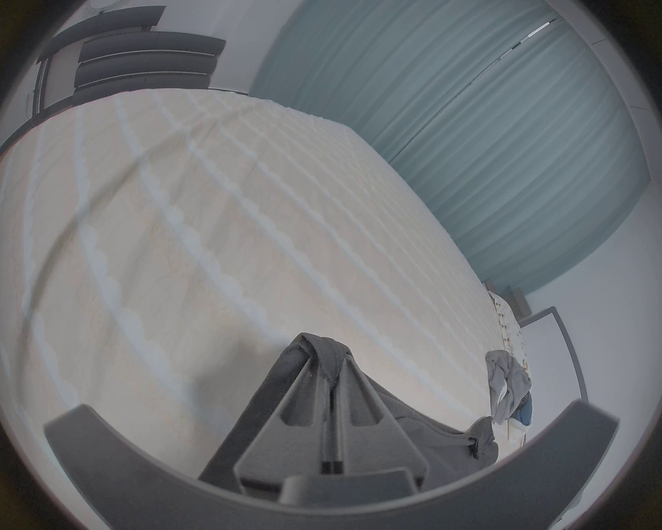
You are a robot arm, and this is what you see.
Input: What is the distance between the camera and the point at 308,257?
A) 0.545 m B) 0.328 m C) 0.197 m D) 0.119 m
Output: C)
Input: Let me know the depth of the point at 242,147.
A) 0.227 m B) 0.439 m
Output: A)
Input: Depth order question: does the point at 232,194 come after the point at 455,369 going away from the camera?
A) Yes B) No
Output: B)
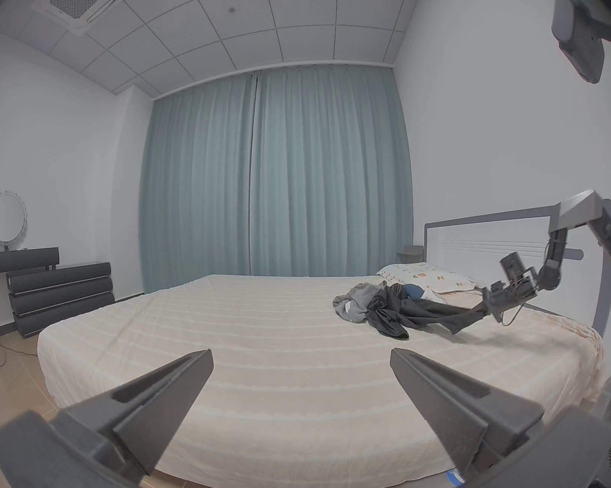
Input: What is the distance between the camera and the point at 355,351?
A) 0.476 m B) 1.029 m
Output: A)
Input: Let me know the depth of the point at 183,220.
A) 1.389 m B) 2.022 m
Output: B)
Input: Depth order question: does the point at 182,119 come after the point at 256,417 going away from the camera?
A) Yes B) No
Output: A)
